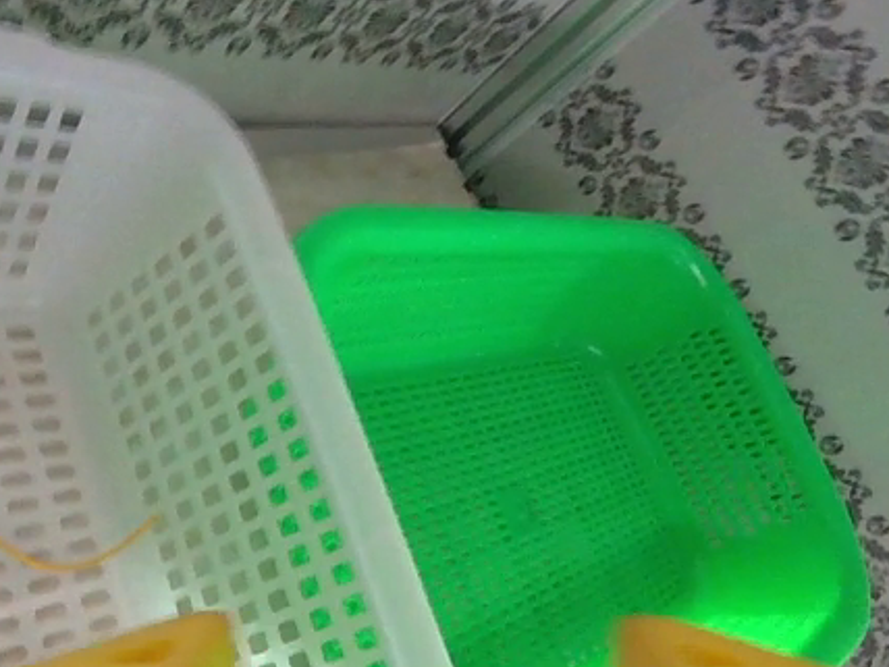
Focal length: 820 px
In terms of the image's left and right, which way does the green basket at [593, 447] go to reach the white basket at [48, 333]?
left
relative to the camera, is the white basket at [48, 333] farther or closer than the green basket at [593, 447]?
closer
To drag the white basket at [48, 333] across to the green basket at [593, 447], does it go up or down in the image?
down
